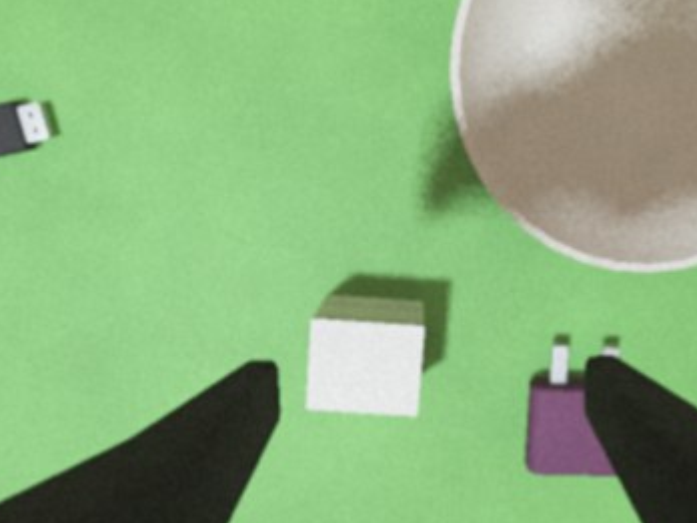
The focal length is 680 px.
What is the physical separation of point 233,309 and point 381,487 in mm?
104

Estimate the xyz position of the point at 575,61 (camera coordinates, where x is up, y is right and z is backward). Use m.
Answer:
(0.082, 0.093, -0.267)

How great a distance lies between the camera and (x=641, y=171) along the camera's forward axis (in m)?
0.271

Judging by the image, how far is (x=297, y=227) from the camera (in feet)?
0.964

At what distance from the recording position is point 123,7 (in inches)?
11.27

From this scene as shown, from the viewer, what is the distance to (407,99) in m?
0.280

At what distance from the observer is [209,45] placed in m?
0.285

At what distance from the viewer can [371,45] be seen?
278 mm

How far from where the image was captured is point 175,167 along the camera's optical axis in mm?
295

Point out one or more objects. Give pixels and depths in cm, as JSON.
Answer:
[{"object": "block", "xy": [365, 355], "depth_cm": 25.5}, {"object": "plug", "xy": [561, 423], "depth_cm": 27.8}, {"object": "bowl", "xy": [651, 71], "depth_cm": 26.4}]

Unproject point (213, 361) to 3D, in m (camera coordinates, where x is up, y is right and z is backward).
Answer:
(-0.043, -0.057, -0.307)

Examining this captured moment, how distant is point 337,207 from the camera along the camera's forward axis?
291 mm
